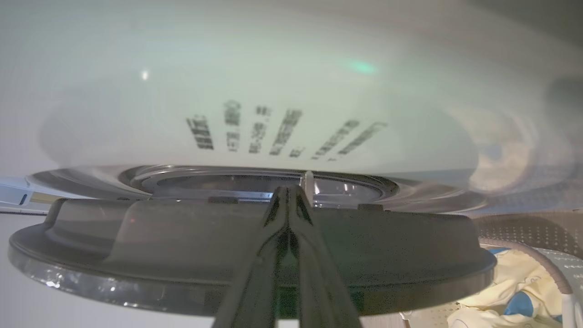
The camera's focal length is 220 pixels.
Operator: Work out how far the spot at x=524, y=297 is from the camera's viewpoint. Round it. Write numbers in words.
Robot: thirty-three centimetres
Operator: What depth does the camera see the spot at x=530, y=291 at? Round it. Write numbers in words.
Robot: thirty-three centimetres
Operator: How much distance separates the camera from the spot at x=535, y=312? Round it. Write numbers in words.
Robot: thirty-two centimetres
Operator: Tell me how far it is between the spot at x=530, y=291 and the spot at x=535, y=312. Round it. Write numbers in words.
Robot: three centimetres
